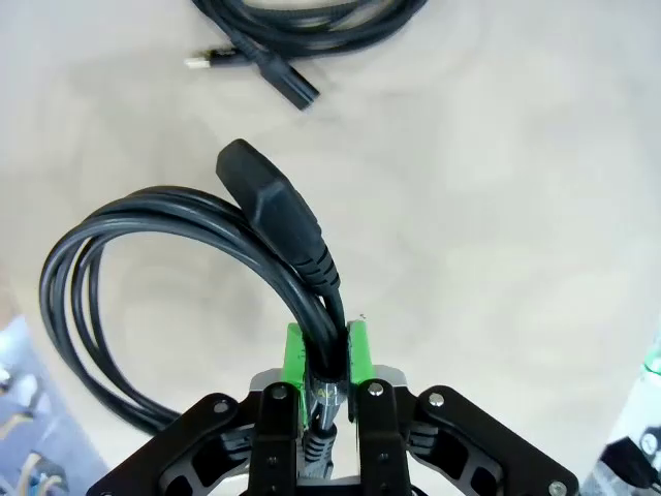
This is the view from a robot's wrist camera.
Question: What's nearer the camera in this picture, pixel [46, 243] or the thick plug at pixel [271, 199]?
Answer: The nearer one is the thick plug at pixel [271, 199].

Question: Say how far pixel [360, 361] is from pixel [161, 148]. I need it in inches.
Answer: Looks like 6.7 inches.

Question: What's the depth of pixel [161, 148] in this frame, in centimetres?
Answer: The camera is 20.1 centimetres from pixel [161, 148].

